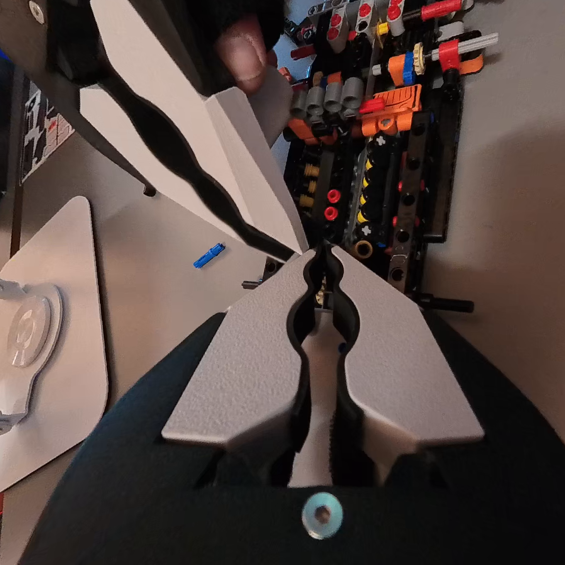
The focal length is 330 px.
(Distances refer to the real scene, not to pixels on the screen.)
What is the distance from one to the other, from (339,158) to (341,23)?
0.239 ft

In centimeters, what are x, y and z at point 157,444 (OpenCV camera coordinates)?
(-2.3, 3.1, 6.6)

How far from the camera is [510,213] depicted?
5.20 inches

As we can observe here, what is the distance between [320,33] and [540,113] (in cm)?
11.6

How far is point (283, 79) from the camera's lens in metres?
0.145

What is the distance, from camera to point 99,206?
13.03 inches

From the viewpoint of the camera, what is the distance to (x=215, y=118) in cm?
10.9

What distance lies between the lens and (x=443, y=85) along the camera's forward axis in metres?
0.149

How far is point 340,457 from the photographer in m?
0.148

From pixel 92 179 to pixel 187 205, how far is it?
0.259 m

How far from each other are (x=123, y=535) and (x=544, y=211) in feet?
0.537

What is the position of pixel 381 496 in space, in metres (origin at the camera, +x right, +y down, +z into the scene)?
(0.015, 0.033, 0.049)

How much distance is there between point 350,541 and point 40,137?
0.549m

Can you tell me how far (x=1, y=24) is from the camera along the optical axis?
0.436 ft

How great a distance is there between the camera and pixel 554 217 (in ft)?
0.402

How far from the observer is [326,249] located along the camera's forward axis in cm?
12.9

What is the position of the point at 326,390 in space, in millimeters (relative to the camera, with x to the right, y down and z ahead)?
(23, 53, 161)

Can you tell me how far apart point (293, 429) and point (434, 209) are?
0.116m
